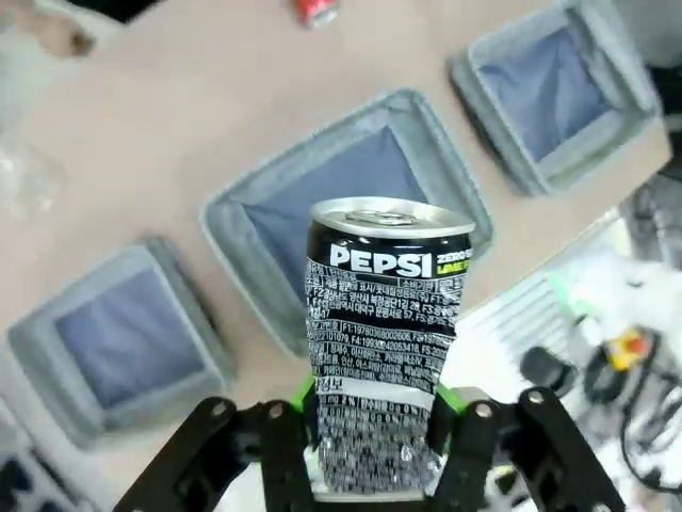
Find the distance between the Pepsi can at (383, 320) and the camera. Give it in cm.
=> Maybe 10.5 centimeters.
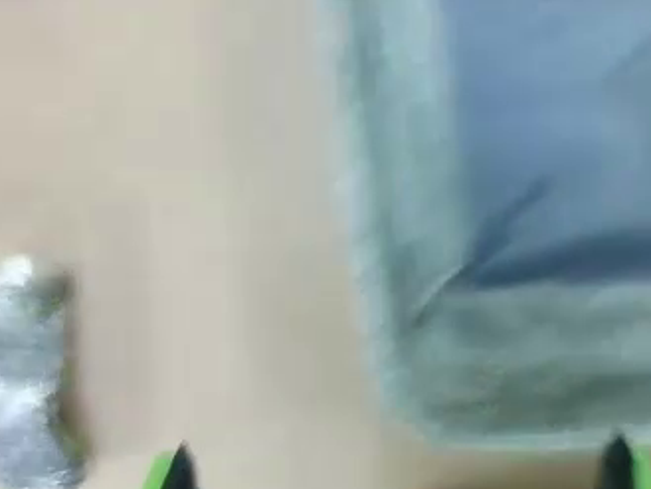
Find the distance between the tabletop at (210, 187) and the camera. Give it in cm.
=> Maybe 31.9 centimeters.
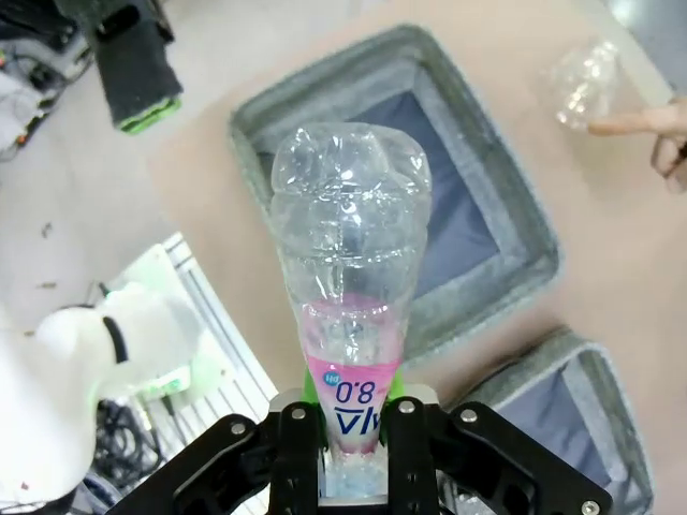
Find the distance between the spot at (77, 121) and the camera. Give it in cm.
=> Maybe 145.8 centimeters.
